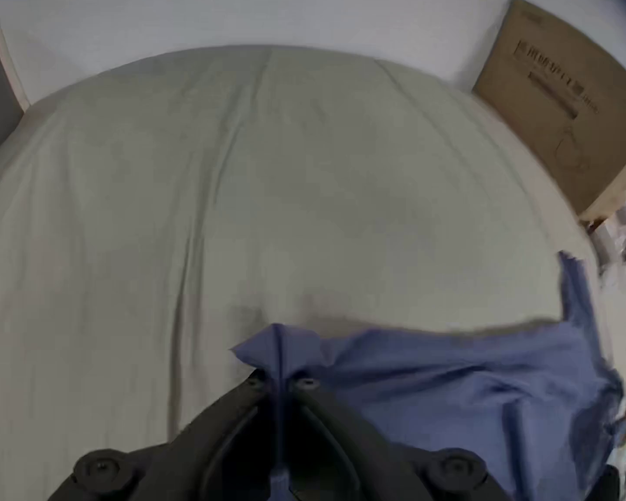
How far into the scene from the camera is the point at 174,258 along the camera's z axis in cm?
17.1

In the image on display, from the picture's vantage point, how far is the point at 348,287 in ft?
0.613

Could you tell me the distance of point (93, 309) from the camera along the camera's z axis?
13.5 centimetres

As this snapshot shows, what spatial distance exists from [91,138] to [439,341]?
1.587 ft

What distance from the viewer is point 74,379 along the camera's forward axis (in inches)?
4.07

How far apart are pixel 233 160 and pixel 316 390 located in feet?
0.748

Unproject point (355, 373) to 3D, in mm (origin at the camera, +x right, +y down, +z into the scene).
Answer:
(31, 82, 154)

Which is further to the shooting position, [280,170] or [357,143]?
[357,143]

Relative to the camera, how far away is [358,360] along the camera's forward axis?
156 millimetres

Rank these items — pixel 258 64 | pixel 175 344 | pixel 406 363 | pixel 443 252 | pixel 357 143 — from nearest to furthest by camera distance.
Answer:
pixel 175 344, pixel 406 363, pixel 443 252, pixel 357 143, pixel 258 64

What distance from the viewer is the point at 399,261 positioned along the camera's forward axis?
8.23 inches

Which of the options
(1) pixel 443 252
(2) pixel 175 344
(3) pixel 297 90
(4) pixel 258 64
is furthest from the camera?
(4) pixel 258 64

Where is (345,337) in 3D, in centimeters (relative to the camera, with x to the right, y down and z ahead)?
(2.4, 6.0, 16.6)

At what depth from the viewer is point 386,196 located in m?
0.248

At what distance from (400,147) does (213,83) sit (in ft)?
1.058

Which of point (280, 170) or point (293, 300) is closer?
point (293, 300)

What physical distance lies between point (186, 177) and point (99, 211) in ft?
0.318

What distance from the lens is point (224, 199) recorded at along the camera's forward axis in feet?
0.685

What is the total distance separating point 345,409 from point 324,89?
446 mm

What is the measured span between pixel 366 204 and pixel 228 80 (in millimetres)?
340

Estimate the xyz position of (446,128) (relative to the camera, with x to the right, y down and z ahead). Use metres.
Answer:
(0.256, -0.229, 0.394)

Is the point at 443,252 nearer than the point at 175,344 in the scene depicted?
No

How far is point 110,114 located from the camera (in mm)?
275
